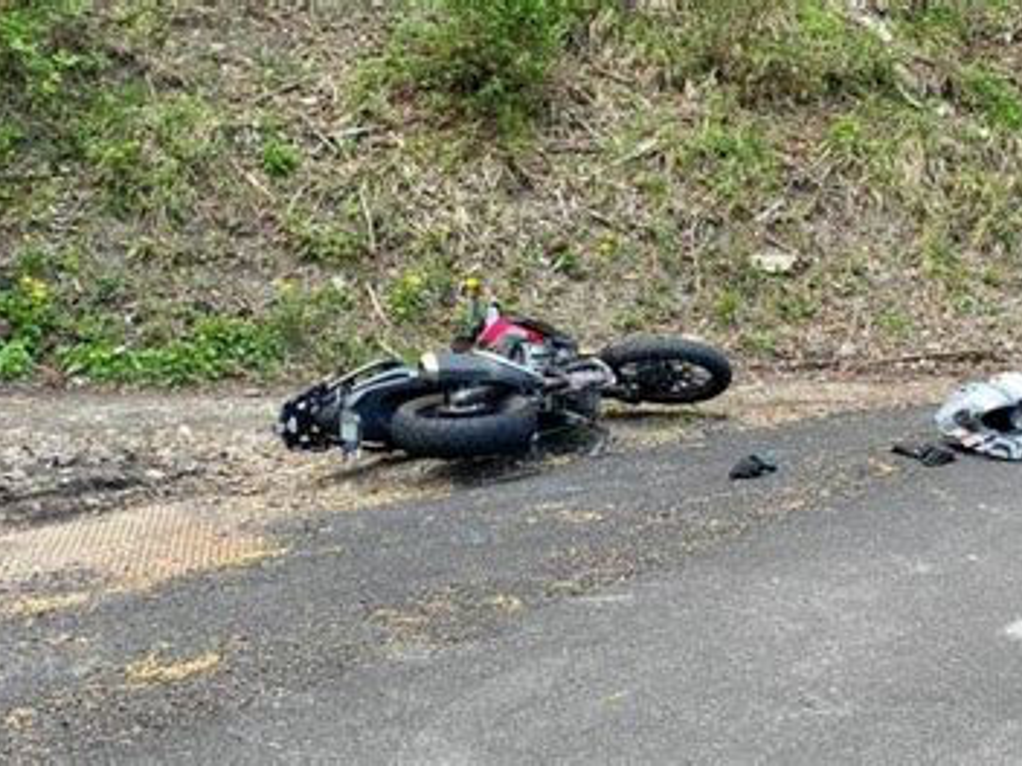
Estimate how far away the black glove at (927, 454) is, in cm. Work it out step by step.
Opposite edges: (889, 451), (955, 454)
True size: about 26.5 cm
Apparent size = sqrt((955 - 889)^2 + (454 - 451)^2) = 66 px
Focal length: about 1370 px
Distance from the camera = focal length * true size / apparent size = 1370 * 26.5 / 66 = 550.1 cm
